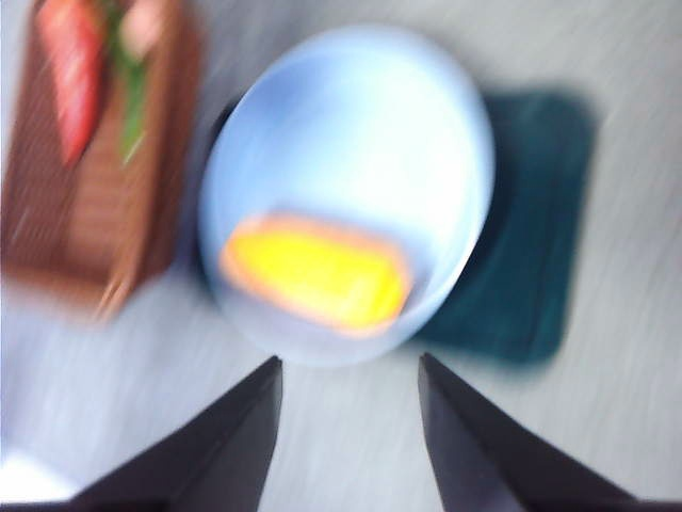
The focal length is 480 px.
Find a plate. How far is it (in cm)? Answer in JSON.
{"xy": [362, 128], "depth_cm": 31.5}
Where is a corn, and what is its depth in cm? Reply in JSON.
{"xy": [317, 272], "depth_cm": 27.4}
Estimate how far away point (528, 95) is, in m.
0.272
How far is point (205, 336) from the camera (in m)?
0.375
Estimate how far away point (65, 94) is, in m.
0.416
